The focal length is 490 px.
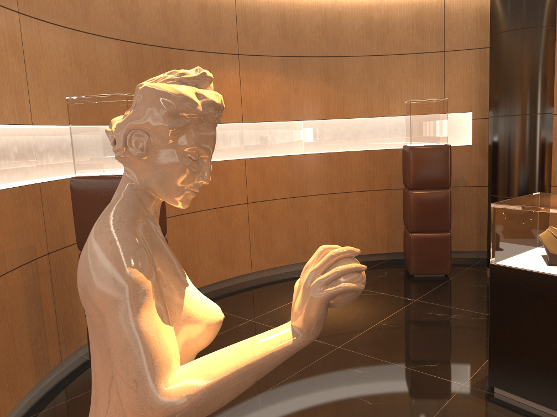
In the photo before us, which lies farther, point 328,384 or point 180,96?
point 328,384

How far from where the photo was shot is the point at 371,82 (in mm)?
6054

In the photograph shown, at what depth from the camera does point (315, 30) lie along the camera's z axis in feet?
19.1

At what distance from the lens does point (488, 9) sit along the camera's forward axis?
5.78 metres

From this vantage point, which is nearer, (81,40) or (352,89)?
(81,40)

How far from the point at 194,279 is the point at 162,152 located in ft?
14.6

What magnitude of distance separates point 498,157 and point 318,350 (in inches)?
114

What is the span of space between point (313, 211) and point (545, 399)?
3.60 metres

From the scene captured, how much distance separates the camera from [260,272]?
5927 millimetres

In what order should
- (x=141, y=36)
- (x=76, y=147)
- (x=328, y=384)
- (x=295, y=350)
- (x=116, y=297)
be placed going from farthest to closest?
1. (x=141, y=36)
2. (x=328, y=384)
3. (x=76, y=147)
4. (x=295, y=350)
5. (x=116, y=297)

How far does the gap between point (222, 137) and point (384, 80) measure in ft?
7.20

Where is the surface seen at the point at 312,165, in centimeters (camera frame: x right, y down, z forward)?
(42, -53, 602)

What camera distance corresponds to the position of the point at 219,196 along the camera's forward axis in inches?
213

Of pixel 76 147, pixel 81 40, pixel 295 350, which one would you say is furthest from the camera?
pixel 81 40

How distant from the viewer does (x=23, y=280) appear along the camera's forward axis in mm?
3232

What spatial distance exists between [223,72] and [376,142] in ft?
6.98

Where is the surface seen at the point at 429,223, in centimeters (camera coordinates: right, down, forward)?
(168, 17, 547)

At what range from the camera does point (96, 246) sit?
0.80 meters

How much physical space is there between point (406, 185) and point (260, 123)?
181 cm

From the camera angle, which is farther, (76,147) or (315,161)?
(315,161)

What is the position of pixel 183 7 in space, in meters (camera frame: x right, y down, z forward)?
(-0.95, -2.02, 4.93)

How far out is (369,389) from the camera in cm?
325

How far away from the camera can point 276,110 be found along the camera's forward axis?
18.9ft
